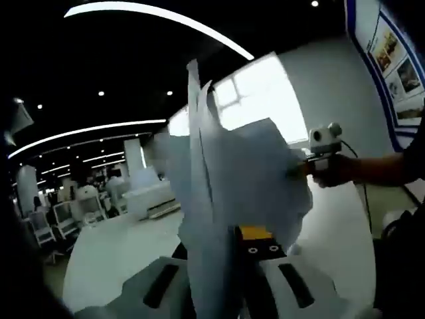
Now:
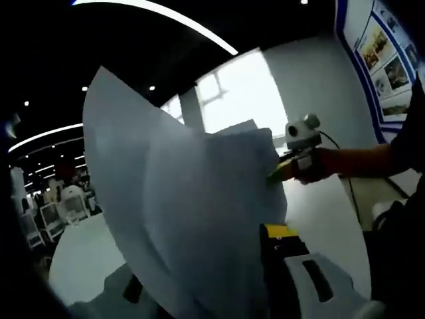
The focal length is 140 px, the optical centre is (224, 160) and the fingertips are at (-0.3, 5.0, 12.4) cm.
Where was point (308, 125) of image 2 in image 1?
[332, 132]
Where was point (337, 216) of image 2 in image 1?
[350, 222]
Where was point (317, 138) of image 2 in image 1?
[338, 146]
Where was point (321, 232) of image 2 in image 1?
[335, 236]
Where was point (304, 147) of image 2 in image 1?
[325, 152]
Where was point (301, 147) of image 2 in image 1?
[323, 152]
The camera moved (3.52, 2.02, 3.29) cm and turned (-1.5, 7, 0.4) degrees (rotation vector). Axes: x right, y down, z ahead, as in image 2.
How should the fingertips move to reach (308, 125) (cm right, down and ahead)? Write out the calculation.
Match in image 1: (332, 132)
Lens distortion: too large to triangulate
Estimated depth ≈ 25.9 cm
Right of the camera ≈ 18.1 cm
Down from the camera ≈ -7.6 cm
Offset = (right, down, depth) - fingertips = (18.1, -7.6, 25.9) - (-0.3, 5.0, 12.4) = (18.4, -12.6, 13.5) cm
Is that point where the fingertips would close? no
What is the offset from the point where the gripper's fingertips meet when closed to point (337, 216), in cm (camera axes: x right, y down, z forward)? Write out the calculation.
Match in image 1: (350, 222)
Lens distortion: too large to triangulate
Estimated depth ≈ 21.0 cm
Right of the camera ≈ 24.0 cm
Down from the camera ≈ 12.0 cm
Offset = (right, down, depth) - fingertips = (24.0, 12.0, 21.0) - (-0.3, 5.0, 12.4) = (24.3, 7.0, 8.6) cm
Is that point where the fingertips would close? no
